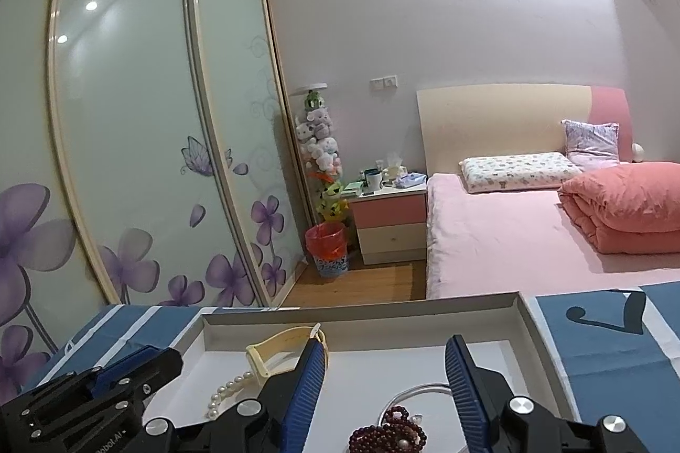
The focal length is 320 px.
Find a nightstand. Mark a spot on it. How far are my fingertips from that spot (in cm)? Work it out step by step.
Where the fingertips would meet: pixel (388, 352), depth ≈ 12.9 cm
Nightstand: pixel (390, 217), depth ≈ 188.9 cm
Ahead = object depth − fingertip depth = 188.9 − 12.9 = 176.0 cm
Right of the fingertips ≈ 2.9 cm
Down from the fingertips ≈ -30.7 cm
Distance = √(ahead² + right² + down²) = √(176.0² + 2.9² + (-30.7)²) = 178.7 cm
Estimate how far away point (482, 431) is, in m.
0.071
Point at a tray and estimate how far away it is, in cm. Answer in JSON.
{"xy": [387, 350], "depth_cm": 27.4}
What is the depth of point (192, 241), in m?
1.171
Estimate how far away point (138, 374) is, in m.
0.126
